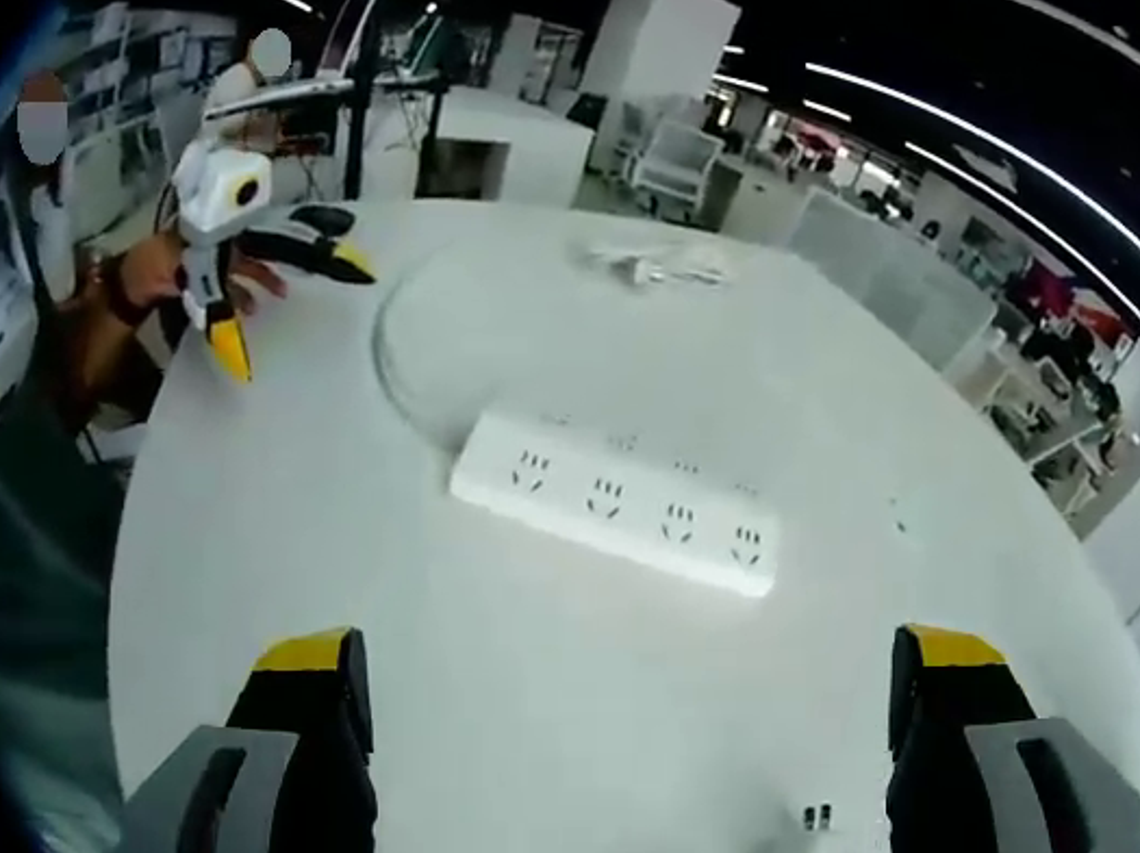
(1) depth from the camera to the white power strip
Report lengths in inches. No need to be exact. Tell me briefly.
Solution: The depth of the white power strip is 10 inches.
